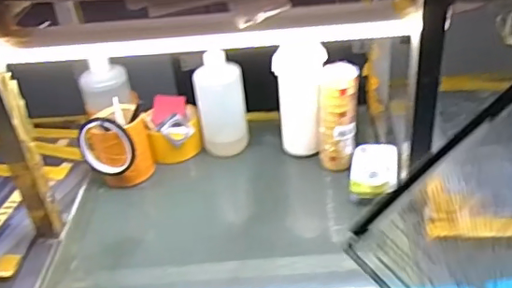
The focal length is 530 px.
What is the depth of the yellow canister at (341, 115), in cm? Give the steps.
Edge pixels: (340, 61), (334, 171)
True size ≈ 16.1 cm
Apparent size = √((340 - 334)² + (171 - 61)²) = 110 px
Depth = focal length × true size / apparent size = 530 × 16.1 / 110 = 77.6 cm
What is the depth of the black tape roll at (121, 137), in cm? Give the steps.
Edge pixels: (106, 118), (106, 175)
True size ≈ 8.3 cm
Apparent size = 175 - 118 = 57 px
Depth = focal length × true size / apparent size = 530 × 8.3 / 57 = 77.2 cm
